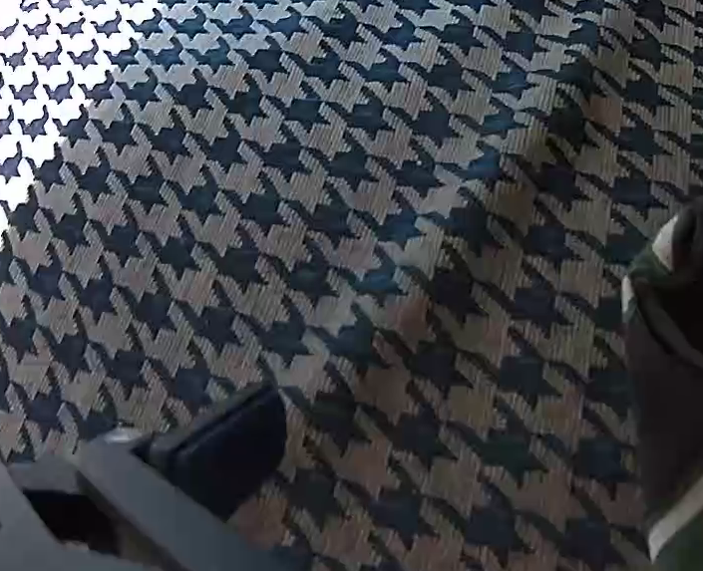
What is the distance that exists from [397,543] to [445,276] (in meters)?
0.078

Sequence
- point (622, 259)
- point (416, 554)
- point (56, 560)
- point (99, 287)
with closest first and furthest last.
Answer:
1. point (56, 560)
2. point (416, 554)
3. point (622, 259)
4. point (99, 287)

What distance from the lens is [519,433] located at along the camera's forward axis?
0.191 metres

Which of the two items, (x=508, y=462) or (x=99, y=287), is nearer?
(x=508, y=462)

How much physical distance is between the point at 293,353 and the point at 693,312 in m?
0.113

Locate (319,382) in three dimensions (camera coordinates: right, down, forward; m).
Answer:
(-0.009, 0.027, 0.206)

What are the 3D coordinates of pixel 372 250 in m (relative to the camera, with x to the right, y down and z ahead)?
(0.007, -0.011, 0.232)

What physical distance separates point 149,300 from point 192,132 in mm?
71

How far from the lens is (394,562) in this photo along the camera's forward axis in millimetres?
181

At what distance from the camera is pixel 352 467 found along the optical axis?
197 mm

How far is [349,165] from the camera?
0.252m

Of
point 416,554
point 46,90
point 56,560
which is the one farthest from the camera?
point 46,90

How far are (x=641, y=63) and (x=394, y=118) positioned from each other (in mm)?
92

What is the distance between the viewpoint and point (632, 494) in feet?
0.571

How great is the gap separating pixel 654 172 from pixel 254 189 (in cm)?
13.4

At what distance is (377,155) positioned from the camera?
0.251 metres

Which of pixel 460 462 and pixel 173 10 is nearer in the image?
pixel 460 462

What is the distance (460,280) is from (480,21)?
0.116 m

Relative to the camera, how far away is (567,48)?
250 millimetres

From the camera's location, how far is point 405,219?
0.768ft

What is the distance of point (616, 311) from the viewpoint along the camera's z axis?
201 mm

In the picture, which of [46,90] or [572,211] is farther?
[46,90]

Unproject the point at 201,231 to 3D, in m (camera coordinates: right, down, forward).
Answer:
(-0.052, -0.017, 0.251)
